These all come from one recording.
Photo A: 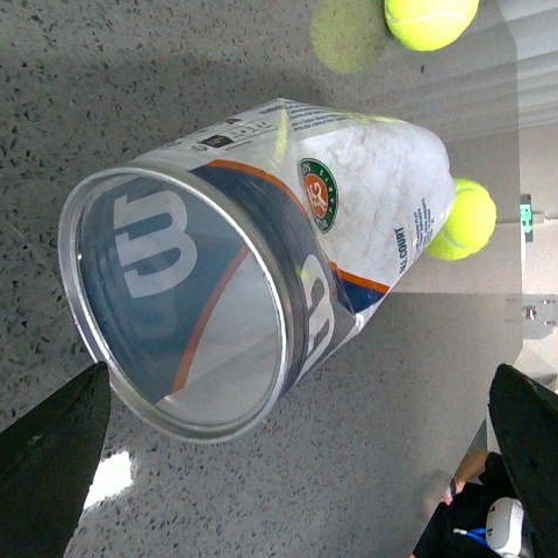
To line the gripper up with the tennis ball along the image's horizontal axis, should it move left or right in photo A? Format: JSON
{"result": "right"}
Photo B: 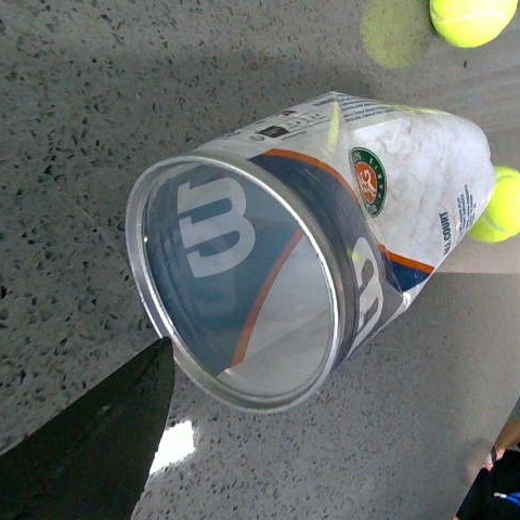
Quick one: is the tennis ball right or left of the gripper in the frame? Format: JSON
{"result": "right"}
